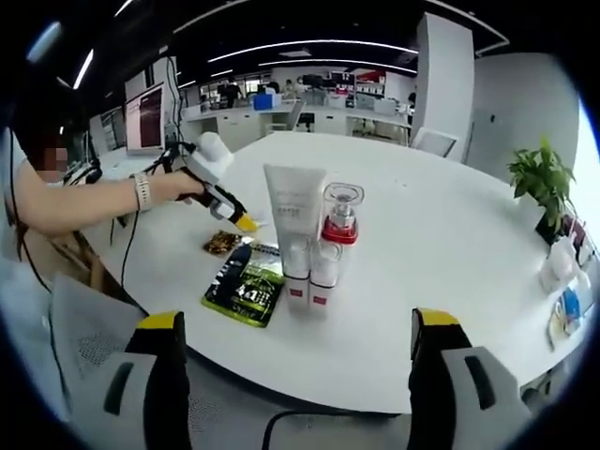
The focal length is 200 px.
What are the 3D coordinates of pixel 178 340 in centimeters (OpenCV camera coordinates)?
(-5.9, 5.7, 7.2)

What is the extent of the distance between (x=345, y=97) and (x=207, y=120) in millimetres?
2479

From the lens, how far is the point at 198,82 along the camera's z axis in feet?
12.78

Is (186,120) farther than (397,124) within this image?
Yes

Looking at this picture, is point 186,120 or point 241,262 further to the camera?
point 186,120

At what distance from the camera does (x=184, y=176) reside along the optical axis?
273mm

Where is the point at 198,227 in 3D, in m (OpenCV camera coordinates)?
(-0.228, 0.005, 0.412)

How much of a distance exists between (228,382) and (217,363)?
0.03 m

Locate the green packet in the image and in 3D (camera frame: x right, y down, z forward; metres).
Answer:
(246, 286), at (-0.080, 0.094, 0.288)

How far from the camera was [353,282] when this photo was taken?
11.49 inches

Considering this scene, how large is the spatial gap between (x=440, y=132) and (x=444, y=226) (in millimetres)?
899

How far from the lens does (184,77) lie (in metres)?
3.62

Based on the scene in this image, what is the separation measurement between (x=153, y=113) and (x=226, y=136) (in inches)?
101.48

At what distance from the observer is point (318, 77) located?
12.324 feet

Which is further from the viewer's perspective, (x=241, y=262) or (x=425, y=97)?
(x=425, y=97)

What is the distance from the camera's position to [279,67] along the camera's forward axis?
4008 millimetres

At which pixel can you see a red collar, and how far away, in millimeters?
[339, 239], 195 millimeters

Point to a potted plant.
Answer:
[544, 183]

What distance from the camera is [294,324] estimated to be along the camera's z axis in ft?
0.79

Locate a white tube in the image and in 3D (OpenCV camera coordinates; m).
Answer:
[295, 225], at (-0.002, 0.000, 0.207)

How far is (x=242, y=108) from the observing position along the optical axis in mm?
2909
